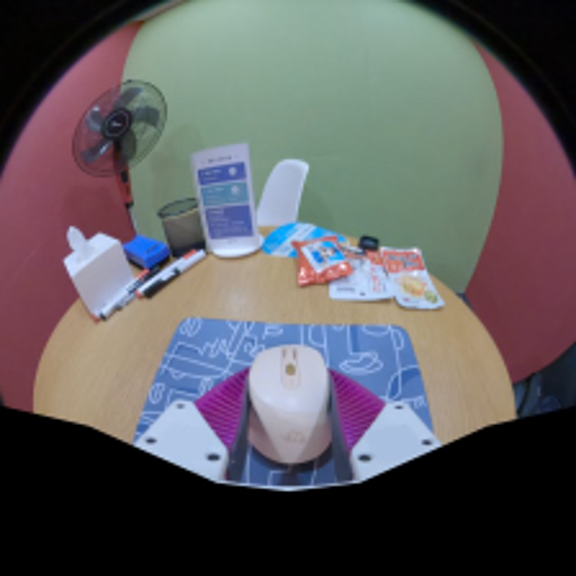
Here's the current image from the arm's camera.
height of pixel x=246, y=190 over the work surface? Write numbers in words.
five inches
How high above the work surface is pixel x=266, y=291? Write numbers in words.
zero inches
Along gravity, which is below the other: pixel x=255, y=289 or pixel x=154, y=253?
pixel x=255, y=289
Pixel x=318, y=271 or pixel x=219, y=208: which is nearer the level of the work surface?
pixel x=318, y=271
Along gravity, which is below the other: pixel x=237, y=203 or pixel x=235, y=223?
pixel x=235, y=223
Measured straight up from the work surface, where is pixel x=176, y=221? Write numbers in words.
three inches
